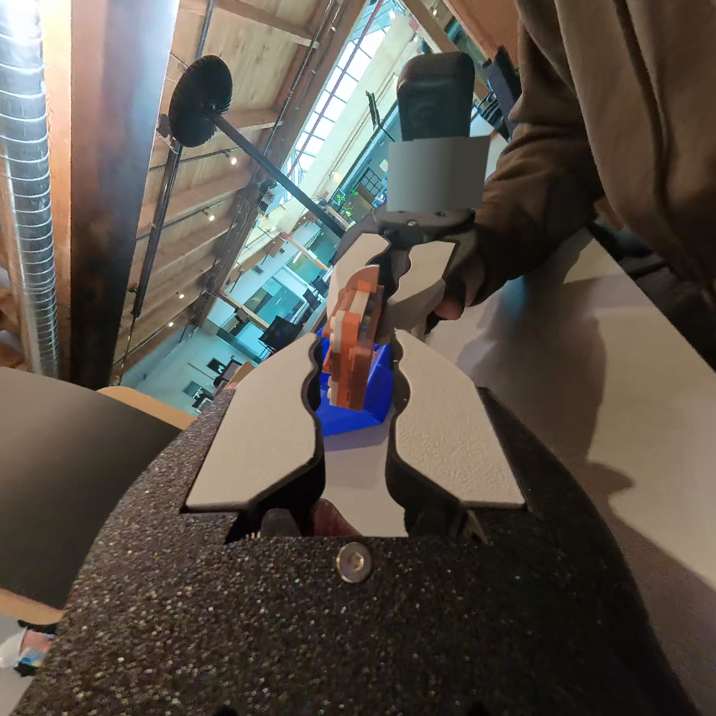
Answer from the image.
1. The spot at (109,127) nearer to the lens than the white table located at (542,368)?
No.
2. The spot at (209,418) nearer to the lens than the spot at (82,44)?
Yes.
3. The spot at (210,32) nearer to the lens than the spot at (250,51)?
Yes.
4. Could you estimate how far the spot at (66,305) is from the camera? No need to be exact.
Around 11 ft.
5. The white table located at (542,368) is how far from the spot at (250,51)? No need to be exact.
Around 18 ft.
